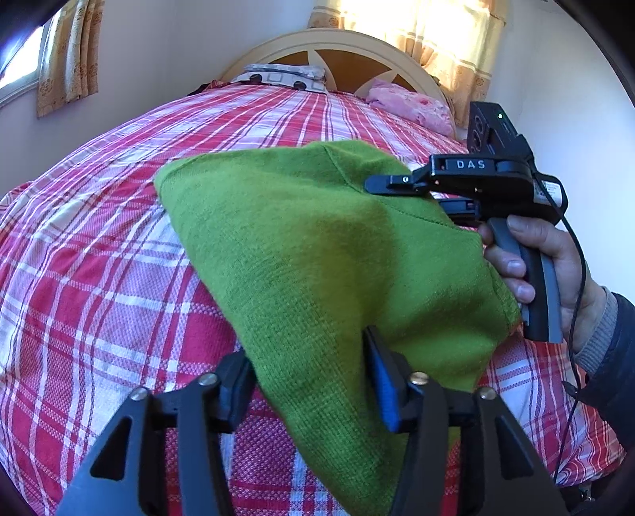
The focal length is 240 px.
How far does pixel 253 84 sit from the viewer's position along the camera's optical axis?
1.07 m

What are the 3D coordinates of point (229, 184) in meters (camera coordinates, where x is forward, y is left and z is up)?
(0.142, 0.051, 0.055)

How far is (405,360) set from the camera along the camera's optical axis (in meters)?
0.09

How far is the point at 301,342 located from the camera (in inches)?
3.36

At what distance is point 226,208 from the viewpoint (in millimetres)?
125

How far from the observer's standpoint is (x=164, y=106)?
1.857 ft

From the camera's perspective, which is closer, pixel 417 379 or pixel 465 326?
pixel 417 379

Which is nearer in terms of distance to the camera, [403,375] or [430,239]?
[403,375]

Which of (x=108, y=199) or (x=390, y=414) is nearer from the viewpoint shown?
(x=390, y=414)

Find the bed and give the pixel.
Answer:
(99, 278)

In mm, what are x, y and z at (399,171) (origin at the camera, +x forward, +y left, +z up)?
(185, -76, 84)

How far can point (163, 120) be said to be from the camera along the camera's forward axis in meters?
0.41

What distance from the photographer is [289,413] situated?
3.14 inches

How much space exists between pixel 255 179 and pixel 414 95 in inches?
63.20

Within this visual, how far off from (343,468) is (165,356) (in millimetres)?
106

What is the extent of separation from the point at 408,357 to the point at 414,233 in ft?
0.27

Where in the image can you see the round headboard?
(337, 44)

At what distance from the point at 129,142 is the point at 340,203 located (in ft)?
1.38

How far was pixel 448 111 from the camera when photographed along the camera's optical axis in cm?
112.0
